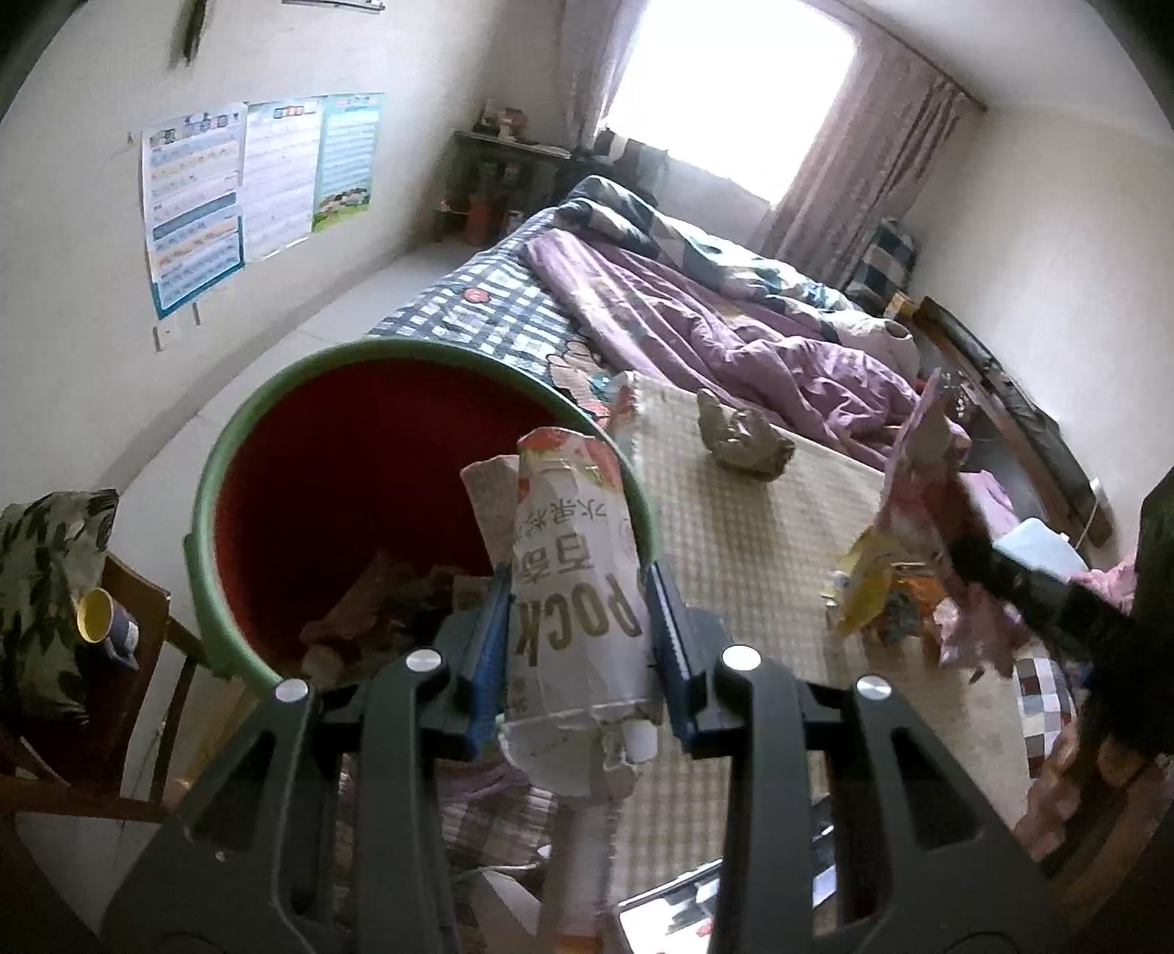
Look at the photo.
From the lens, the green bin is about 185mm away.
As far as I can tell, the purple quilt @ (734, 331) is 1383mm from the camera.
To grasp the white Pocky wrapper, the gripper must open about 32mm.
